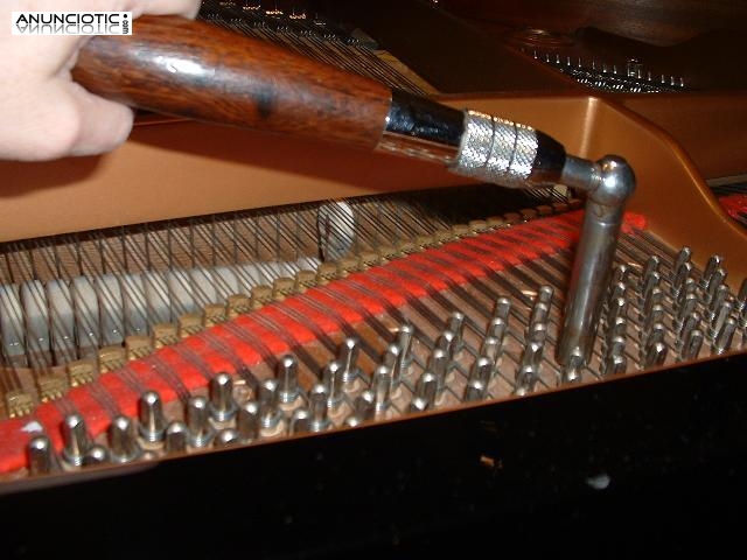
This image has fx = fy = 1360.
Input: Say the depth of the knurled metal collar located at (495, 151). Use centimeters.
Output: The camera is 59.7 centimetres from the knurled metal collar located at (495, 151).
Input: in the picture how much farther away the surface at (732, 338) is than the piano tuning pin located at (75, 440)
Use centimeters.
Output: Estimated 13.1 centimetres.
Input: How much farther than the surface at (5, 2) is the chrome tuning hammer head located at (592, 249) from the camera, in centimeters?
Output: Roughly 15.7 centimetres farther from the camera.
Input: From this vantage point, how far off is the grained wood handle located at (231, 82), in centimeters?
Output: It's 54.1 centimetres away.
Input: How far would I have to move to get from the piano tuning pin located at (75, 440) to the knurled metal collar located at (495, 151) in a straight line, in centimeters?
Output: Best guess: 22.1 centimetres.
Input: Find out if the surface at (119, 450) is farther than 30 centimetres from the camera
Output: yep
